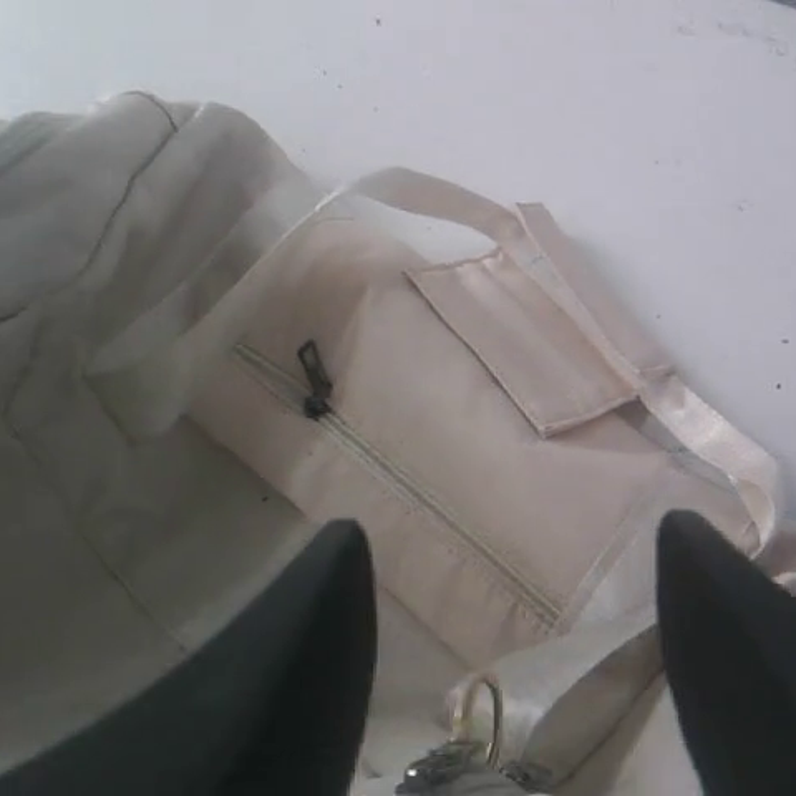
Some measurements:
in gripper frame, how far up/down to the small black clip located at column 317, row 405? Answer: You'd move 6.5 cm down.
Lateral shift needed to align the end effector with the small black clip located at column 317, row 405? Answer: 7.5 cm to the left.
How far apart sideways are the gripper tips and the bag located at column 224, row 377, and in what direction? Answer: Probably 11.6 cm to the left.
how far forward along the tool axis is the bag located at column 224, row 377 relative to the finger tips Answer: 22.7 cm.
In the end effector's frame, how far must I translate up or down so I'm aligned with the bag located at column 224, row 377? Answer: You'd move 5.5 cm down.
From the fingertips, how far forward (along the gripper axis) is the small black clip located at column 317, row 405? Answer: 21.7 cm.
